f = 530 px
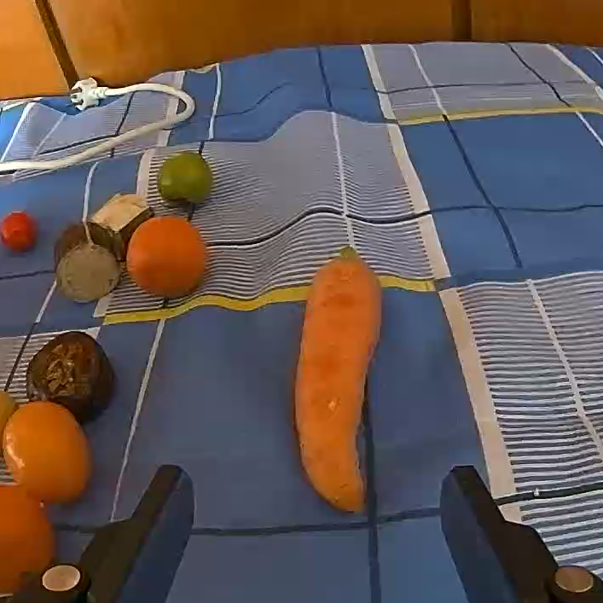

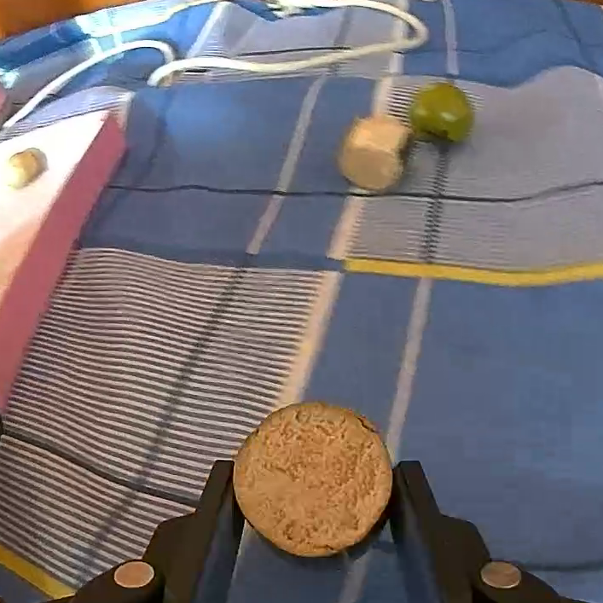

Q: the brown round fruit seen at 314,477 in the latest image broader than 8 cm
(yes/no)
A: No
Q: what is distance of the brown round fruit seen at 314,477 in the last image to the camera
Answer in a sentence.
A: The camera sees the brown round fruit seen at 314,477 in the last image at a depth of 10.6 cm.
